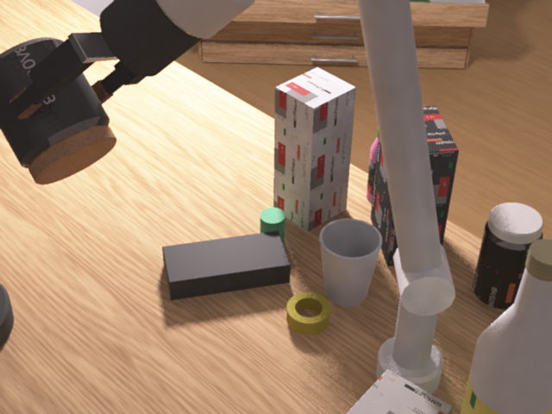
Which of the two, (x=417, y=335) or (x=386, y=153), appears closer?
(x=386, y=153)

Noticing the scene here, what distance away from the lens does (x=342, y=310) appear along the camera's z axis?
104.1cm

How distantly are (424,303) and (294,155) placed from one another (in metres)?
0.32

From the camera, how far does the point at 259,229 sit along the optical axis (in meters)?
1.15

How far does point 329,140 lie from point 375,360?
0.914ft

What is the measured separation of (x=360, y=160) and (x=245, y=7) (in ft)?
6.12

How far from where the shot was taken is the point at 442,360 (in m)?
0.94

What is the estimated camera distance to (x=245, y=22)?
9.220 ft

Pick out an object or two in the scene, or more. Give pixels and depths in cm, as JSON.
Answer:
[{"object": "box", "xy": [312, 147], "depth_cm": 106.8}]

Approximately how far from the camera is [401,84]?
709 mm

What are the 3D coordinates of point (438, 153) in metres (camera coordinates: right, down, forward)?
(0.185, -0.060, 1.001)

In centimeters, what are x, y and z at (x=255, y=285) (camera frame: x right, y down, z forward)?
(-2.4, 9.4, 106.4)

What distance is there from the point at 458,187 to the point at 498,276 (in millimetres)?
1416

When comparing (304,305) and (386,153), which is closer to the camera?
(386,153)

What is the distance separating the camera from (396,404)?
2.780ft

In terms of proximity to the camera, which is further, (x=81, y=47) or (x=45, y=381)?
(x=45, y=381)

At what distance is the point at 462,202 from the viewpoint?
2.35 meters

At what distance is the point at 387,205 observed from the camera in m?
1.07
